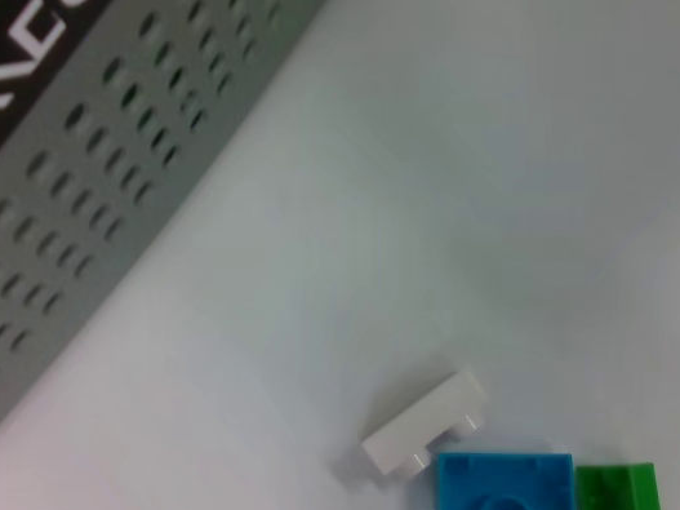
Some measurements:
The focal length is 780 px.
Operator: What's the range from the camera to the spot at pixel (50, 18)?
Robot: About 113 mm
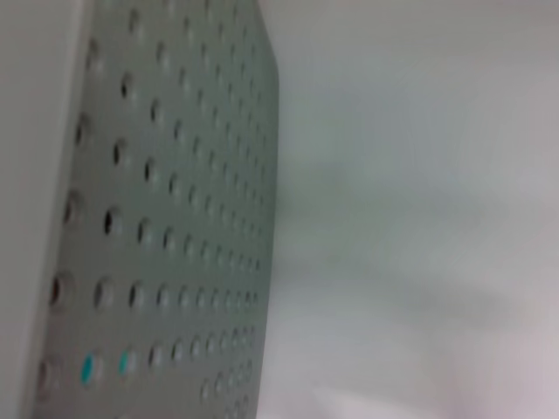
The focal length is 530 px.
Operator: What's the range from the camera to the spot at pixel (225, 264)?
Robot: About 134 mm
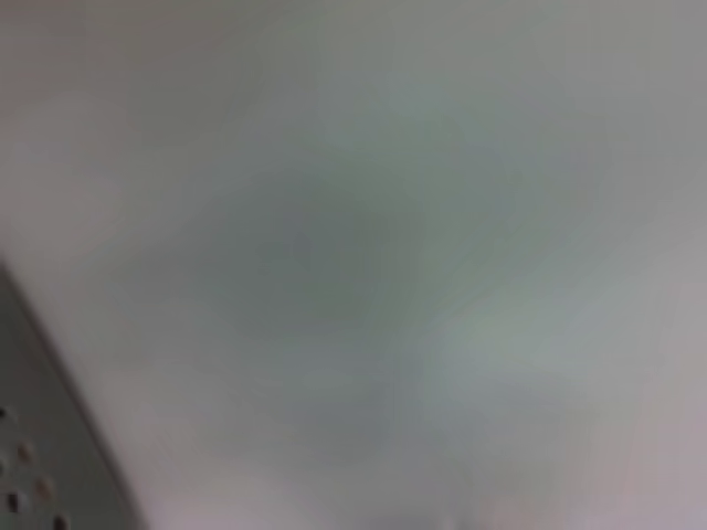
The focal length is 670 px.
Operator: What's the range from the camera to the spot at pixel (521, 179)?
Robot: About 180 mm
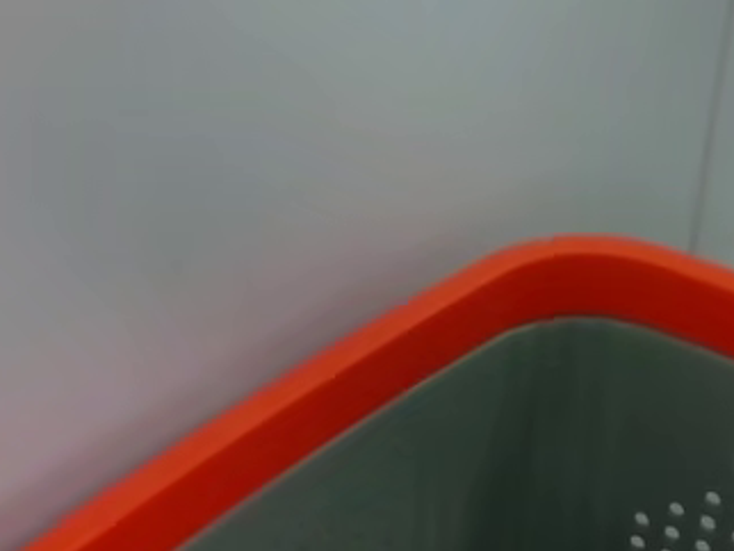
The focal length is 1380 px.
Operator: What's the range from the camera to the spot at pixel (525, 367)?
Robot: About 411 mm
